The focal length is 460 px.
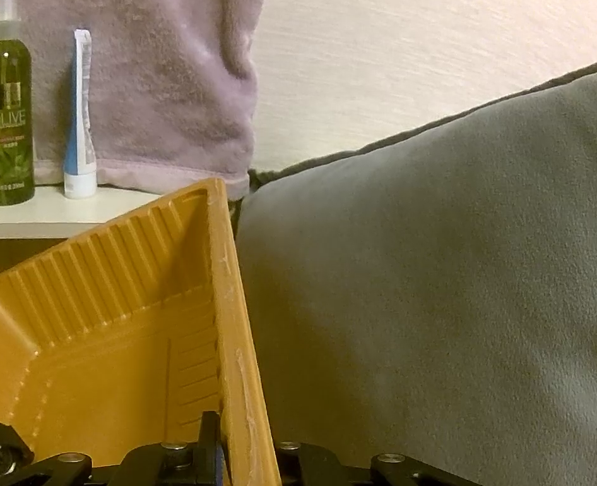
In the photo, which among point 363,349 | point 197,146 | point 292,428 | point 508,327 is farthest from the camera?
point 197,146

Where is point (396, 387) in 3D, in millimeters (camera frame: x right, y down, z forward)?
(45, 63, 201)

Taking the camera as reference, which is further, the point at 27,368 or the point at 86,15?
the point at 86,15

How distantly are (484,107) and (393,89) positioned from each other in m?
0.26

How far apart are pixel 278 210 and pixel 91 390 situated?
179mm

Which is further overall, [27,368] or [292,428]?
[27,368]

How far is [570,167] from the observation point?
16.7 centimetres

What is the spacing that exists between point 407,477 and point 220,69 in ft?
1.23

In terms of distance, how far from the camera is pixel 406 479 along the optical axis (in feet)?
0.23

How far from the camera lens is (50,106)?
351 mm

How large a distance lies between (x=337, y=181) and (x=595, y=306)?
179 mm

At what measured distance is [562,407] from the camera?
14.8 cm

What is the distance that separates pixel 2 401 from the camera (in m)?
0.24

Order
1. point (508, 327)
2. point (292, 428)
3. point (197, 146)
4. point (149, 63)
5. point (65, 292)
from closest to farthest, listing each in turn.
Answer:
point (508, 327)
point (292, 428)
point (65, 292)
point (149, 63)
point (197, 146)

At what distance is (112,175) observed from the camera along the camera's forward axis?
0.39 meters

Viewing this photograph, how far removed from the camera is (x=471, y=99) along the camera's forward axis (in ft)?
1.64

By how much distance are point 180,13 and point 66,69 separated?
0.11 metres

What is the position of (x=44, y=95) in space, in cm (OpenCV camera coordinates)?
(-20.9, -13.3, 34.7)

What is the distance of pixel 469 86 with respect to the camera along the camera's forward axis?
494 millimetres

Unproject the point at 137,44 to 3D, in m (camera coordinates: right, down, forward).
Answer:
(-0.127, -0.169, 0.352)

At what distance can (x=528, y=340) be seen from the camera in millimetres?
163

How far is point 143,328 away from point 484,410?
0.22 meters

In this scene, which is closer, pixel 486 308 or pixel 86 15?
pixel 486 308
